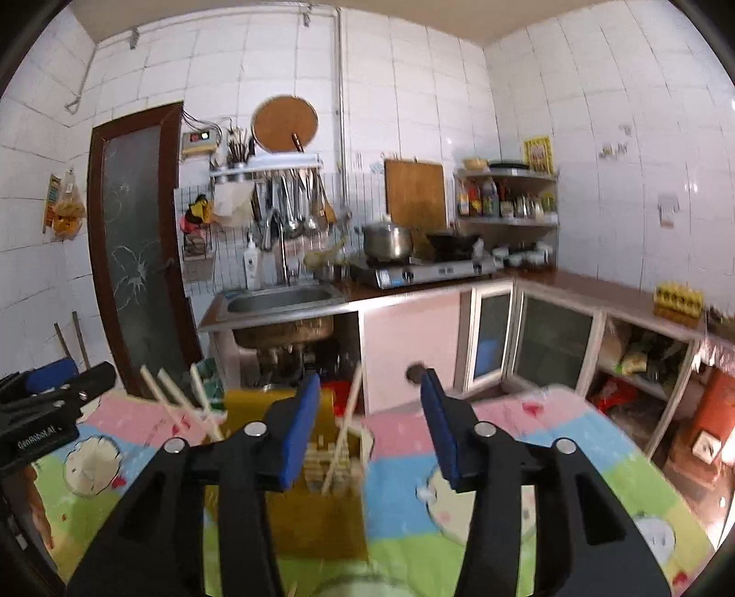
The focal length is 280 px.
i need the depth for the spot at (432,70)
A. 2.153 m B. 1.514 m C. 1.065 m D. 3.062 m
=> B.
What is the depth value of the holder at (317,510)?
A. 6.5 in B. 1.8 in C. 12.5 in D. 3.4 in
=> A.
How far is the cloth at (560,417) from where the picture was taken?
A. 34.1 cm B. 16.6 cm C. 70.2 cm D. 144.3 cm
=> A.
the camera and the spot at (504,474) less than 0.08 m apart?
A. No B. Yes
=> B.
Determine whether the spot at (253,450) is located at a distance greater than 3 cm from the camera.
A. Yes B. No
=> A.
